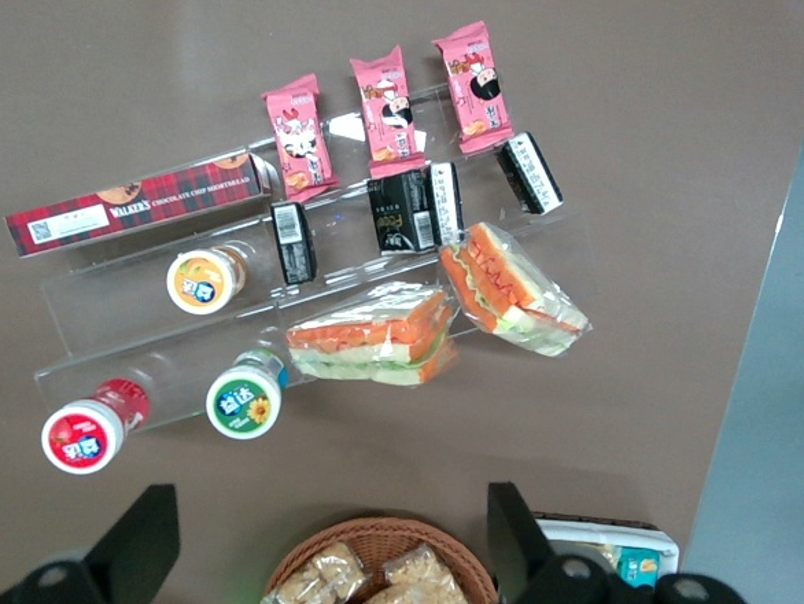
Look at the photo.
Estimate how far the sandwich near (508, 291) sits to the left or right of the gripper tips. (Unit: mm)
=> right 108 millimetres
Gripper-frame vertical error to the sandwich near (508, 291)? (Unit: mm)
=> up 34 millimetres
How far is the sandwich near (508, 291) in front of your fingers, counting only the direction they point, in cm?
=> 23.8 centimetres
